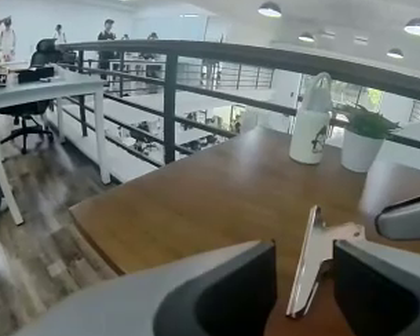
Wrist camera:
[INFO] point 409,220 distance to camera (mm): 116
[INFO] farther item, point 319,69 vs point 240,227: point 319,69
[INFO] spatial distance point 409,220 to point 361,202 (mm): 220
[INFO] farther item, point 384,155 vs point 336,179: point 384,155
